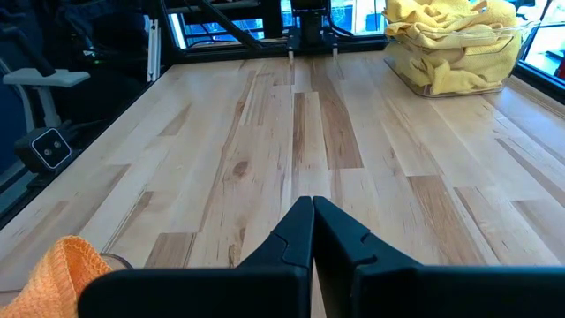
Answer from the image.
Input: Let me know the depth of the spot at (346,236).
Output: 73 millimetres
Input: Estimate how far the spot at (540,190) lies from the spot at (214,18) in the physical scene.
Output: 688 millimetres
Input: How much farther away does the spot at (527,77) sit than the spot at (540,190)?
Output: 212 millimetres
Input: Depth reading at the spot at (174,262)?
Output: 260 millimetres
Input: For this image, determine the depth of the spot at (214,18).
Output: 677 millimetres
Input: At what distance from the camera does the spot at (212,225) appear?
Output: 293 millimetres
